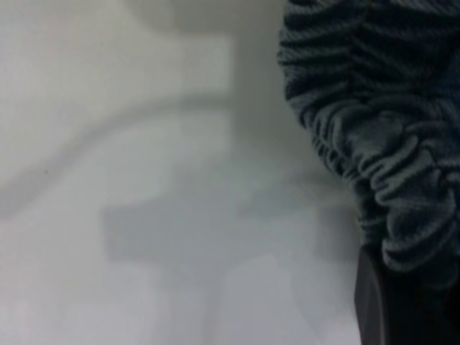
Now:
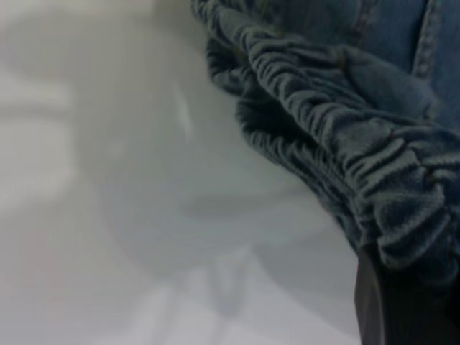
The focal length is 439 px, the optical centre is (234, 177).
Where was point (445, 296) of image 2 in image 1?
on the gripper
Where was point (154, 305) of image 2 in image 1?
hidden
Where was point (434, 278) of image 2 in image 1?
on the gripper
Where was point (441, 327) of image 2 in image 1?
on the gripper
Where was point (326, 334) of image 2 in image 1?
out of view
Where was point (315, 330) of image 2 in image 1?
out of view
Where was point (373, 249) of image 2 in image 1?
on the gripper
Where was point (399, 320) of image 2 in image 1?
on the gripper
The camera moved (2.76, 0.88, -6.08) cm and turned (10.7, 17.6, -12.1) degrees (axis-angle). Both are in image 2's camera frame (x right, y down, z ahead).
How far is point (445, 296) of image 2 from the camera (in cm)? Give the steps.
Same point in image 1: it moves with the camera, so can't triangulate
Estimated depth ≈ 9.9 cm
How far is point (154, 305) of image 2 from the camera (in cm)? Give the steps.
Same point in image 1: hidden, so can't triangulate
Estimated depth ≈ 18.9 cm
